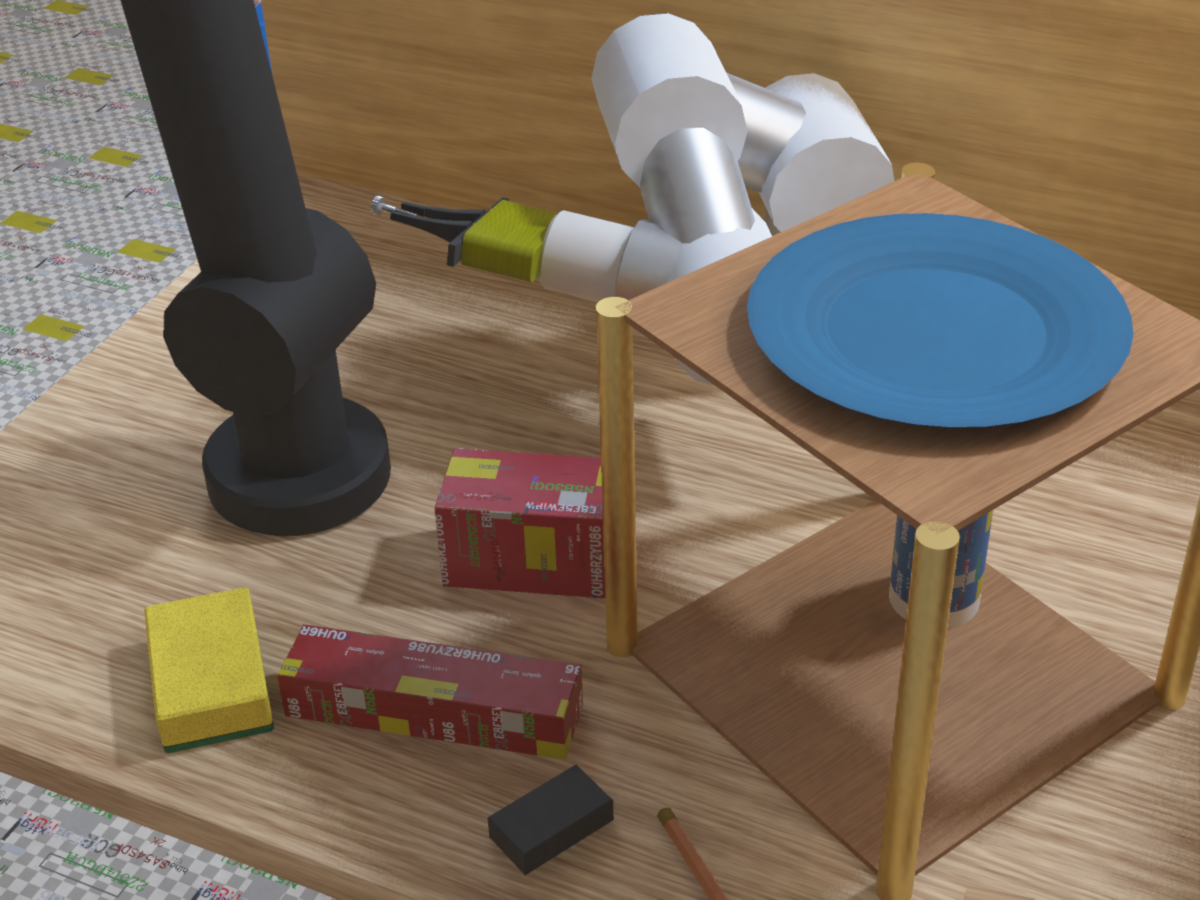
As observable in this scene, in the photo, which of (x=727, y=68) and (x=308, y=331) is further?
(x=727, y=68)

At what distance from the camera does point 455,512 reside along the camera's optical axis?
1.237 meters

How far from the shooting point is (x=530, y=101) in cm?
159.1

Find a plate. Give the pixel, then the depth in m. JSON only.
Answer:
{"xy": [940, 320], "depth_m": 1.030}

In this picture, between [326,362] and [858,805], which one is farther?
[326,362]

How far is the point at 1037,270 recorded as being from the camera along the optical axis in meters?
1.057

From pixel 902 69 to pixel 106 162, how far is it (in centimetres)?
258.4

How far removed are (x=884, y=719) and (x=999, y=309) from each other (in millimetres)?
291

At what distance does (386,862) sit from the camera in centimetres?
109.0

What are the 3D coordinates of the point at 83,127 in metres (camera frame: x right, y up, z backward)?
(-1.096, 0.684, -3.783)

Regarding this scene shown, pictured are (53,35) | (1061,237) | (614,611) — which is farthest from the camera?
(53,35)

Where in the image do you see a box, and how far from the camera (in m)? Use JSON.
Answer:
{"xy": [432, 691], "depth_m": 1.147}

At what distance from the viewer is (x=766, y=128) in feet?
4.364

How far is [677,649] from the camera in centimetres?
122.0

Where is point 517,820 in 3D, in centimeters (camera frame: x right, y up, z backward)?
(-5.0, -22.6, -108.7)

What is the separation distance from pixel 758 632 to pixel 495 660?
0.621 feet

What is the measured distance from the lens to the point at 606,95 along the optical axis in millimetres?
1324

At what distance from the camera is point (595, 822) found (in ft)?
3.605

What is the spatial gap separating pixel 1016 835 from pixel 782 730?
0.529 feet
